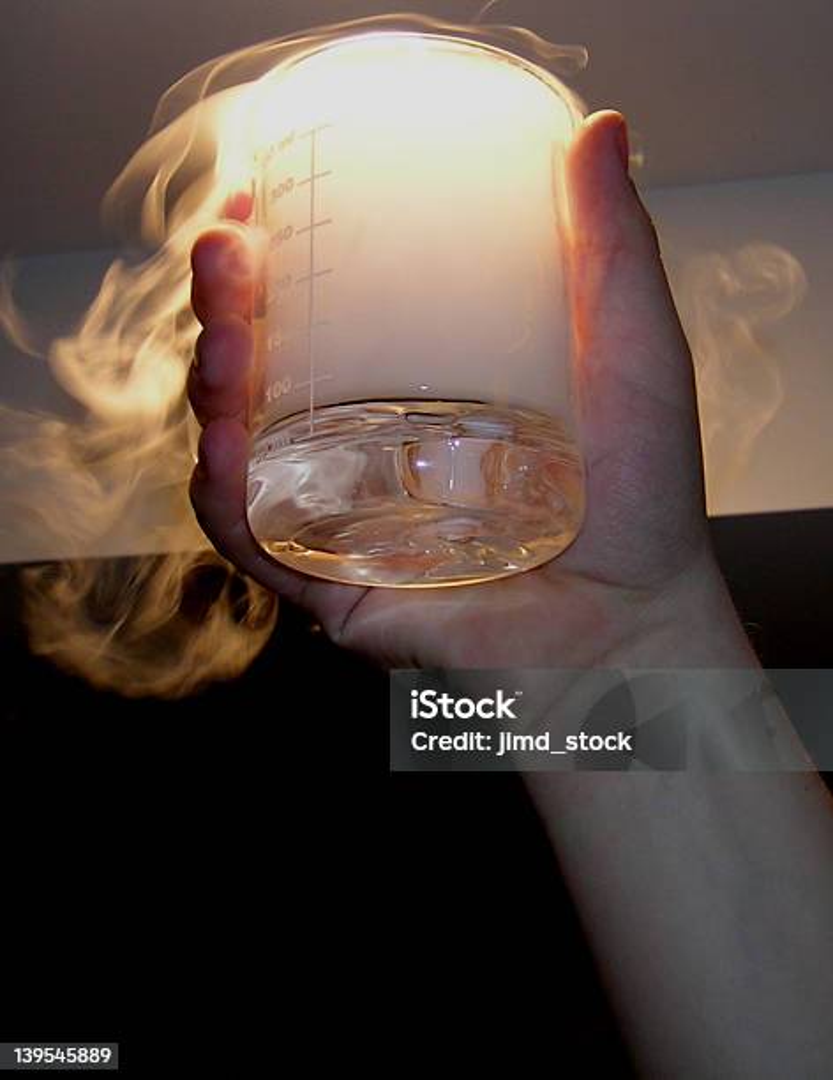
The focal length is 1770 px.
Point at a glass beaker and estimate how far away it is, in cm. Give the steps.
Position in the image: (412, 313)
Edge pixels: (412, 32), (417, 583)
Size in pixels = √((417 − 412)² + (583 − 32)²) = 551 px
Real size ≈ 12.5 cm
Distance from the camera = focal length × real size / size in pixels = 1770 × 12.5 / 551 = 40.2 cm
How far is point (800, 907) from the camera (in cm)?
45.7
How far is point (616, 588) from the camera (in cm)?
49.6
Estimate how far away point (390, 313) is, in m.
0.390
